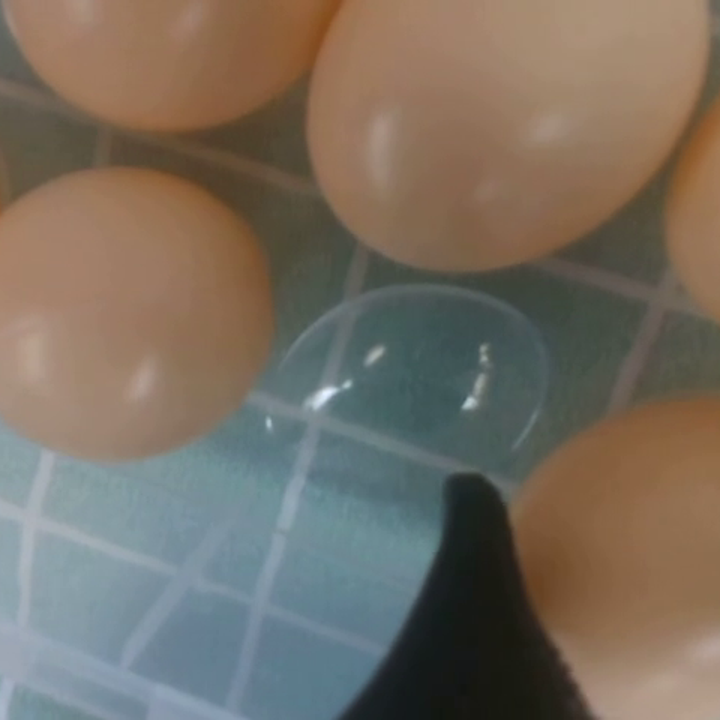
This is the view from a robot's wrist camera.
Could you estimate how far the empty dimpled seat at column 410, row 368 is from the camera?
15.4 centimeters from the camera.

